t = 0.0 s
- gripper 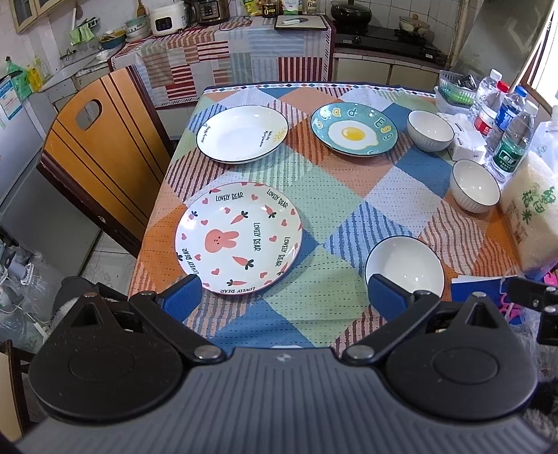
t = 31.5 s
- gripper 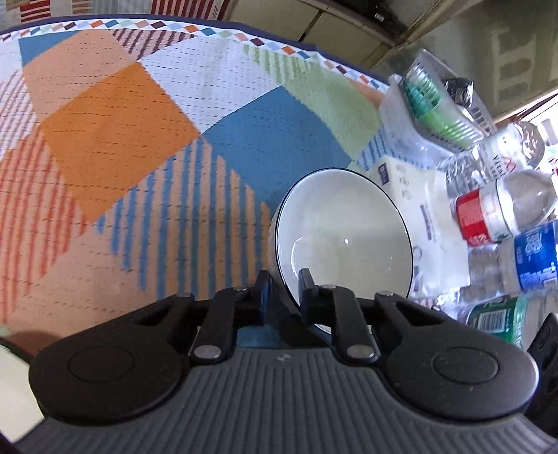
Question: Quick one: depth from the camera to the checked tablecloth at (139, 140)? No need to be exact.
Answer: Roughly 19 centimetres

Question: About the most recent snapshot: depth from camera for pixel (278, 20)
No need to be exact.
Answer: Roughly 83 centimetres

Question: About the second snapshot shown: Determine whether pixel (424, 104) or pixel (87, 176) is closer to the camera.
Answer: Pixel (87, 176)

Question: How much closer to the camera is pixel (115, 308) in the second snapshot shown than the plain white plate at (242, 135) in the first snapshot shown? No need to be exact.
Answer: 42 centimetres

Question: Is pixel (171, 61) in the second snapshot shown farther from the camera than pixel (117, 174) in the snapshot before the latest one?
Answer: No

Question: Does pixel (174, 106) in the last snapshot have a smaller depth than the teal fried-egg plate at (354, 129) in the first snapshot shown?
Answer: Yes

